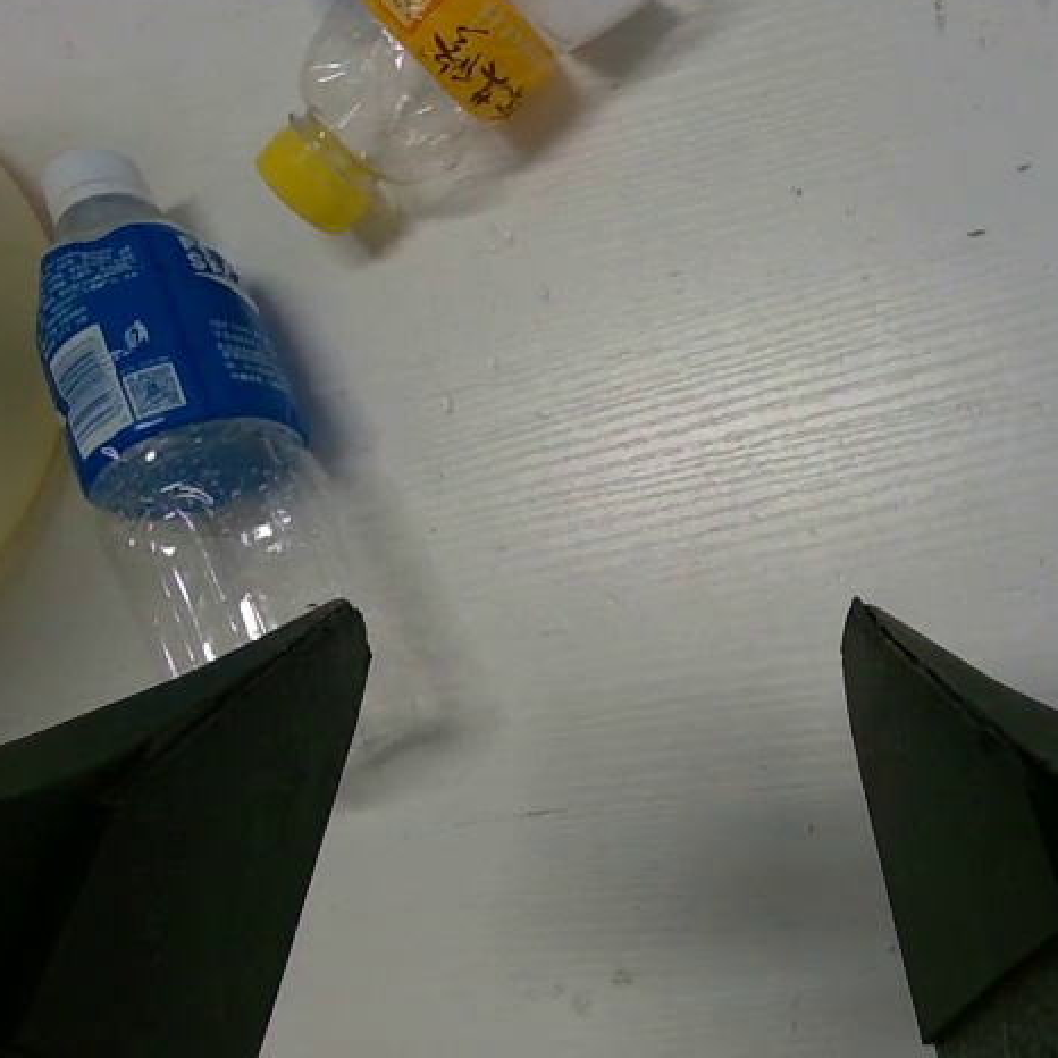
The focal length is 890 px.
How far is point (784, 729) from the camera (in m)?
0.25
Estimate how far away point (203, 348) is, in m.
0.25
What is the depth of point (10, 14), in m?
0.34
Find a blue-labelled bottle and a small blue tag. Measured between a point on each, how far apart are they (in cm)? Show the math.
Blue-labelled bottle: pixel (203, 480), depth ≈ 25.7 cm
Small blue tag: pixel (153, 332), depth ≈ 24.8 cm
Difference in the image plane ≈ 4.2 cm
Depth difference = 25.7 - 24.8 = 0.9 cm
Total distance = sqrt(difference in the image plane^2 + depth difference^2) = sqrt(4.2^2 + 0.9^2) = 4.3 cm
